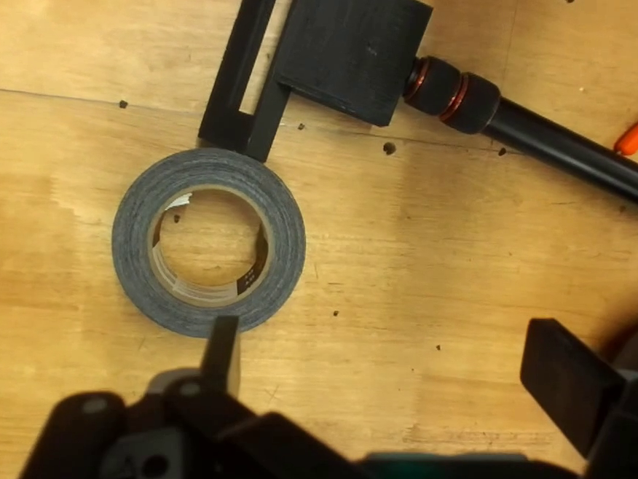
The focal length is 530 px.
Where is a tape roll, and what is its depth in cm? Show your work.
Position in the image: (180, 303)
Edges: (114, 258), (303, 225)
Span in pixels = sqrt((303 - 114)^2 + (258 - 225)^2) = 192 px
Physical span: about 12.6 cm
Distance = focal length * physical span / span in pixels = 530 * 12.6 / 192 = 34.8 cm
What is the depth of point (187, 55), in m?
0.37
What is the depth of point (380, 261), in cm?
41.9
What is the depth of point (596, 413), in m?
0.12
